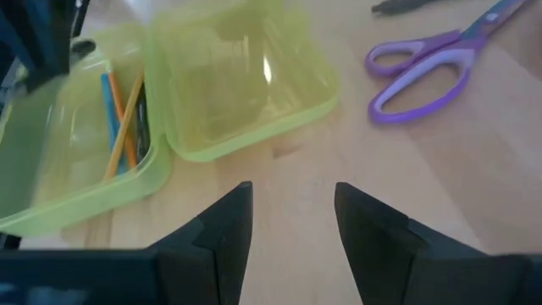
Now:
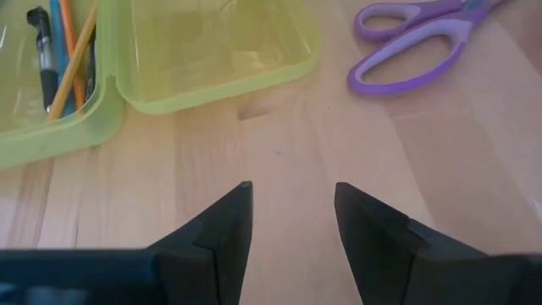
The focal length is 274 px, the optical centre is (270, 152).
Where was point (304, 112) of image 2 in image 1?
[332, 145]
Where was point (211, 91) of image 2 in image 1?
[247, 136]
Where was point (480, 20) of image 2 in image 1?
[481, 46]
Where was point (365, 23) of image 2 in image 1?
[375, 61]
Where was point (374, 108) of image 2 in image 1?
[397, 135]
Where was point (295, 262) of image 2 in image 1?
[345, 286]
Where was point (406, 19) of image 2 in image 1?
[412, 54]
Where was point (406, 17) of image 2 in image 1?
[412, 52]
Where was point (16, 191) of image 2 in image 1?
[82, 243]
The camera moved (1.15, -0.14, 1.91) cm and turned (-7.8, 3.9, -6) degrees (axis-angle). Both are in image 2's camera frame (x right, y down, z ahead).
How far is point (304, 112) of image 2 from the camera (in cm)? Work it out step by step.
Match in image 1: (332, 145)
Lens distortion: small
With the camera's turn undone = (332, 145) rotated by (7.8, -3.9, 6) degrees = (316, 113)
Shift in x = 316 − 304 = 12 px
Pixels from centre = 316 − 270 = 46 px
Depth = (focal length × move right − pixels from centre × move ahead) ÷ shift = (274 × 1.15 − 46 × 1.91) ÷ 12 = (315.1 − 87.86) ÷ 12 = 227.24 ÷ 12 = 18.9 cm
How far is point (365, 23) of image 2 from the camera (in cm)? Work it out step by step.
Match in image 1: (375, 61)
Lens distortion: small
With the camera's turn undone = (375, 61) rotated by (7.8, -3.9, 6) degrees = (370, 32)
Shift in y = 32 − 23 = 9 px, too small to triangulate
Depth by eye ≈ 20.7 cm
